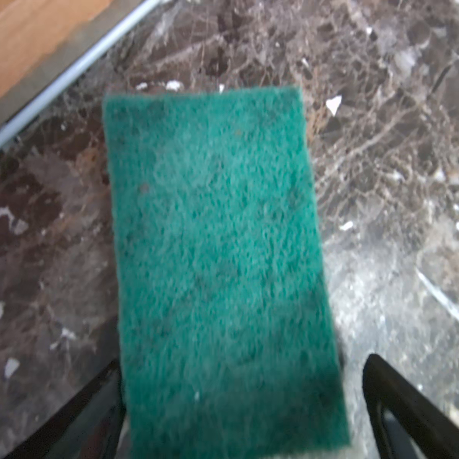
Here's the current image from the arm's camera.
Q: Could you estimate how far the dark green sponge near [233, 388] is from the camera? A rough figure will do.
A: About 3 inches.
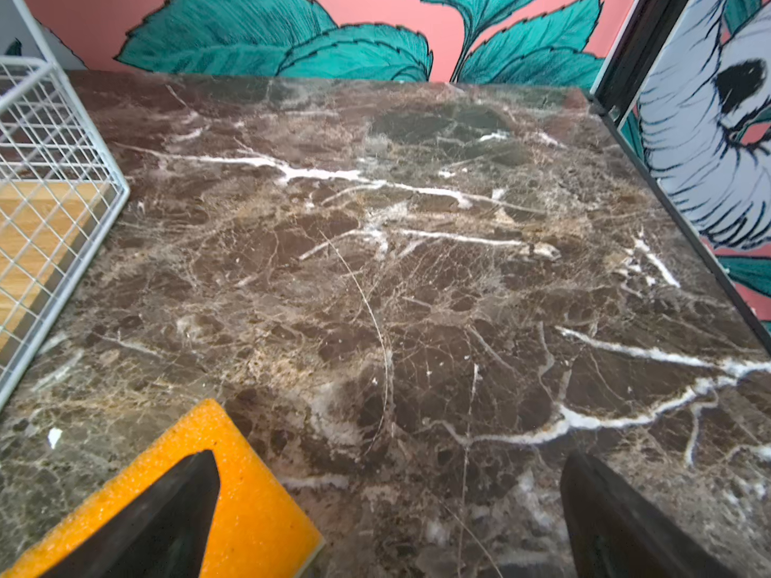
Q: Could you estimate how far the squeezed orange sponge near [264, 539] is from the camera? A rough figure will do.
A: About 5 inches.
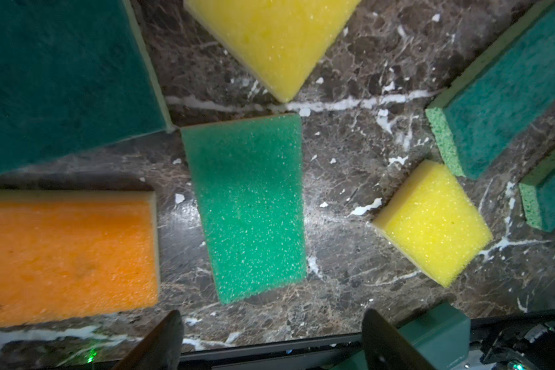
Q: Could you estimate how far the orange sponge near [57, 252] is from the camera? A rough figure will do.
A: About 5 inches.
